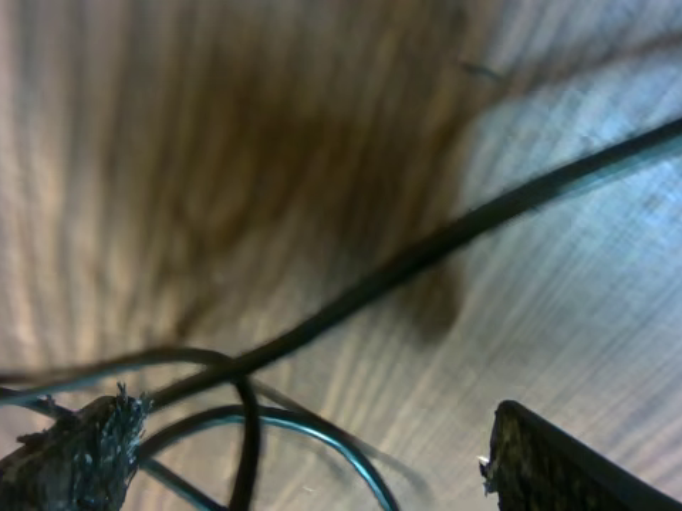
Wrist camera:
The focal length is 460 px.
Report the depth value at the spot at 247,154.
A) 3.4 in B) 1.7 in
Answer:
A
Report the depth value at the spot at 161,155.
A) 2.0 in B) 3.5 in
Answer:
B
Report the depth value at the spot at 522,473.
A) 1.6 in B) 6.8 in C) 3.3 in
Answer:
C
Report the depth value at the spot at 371,320.
A) 6.2 in B) 4.4 in
Answer:
B
Report the depth value at the spot at 671,382.
A) 4.6 in B) 1.8 in C) 2.9 in D) 7.3 in
Answer:
A
Report the depth value at the spot at 343,156.
A) 5.7 in B) 3.4 in C) 2.0 in
Answer:
B
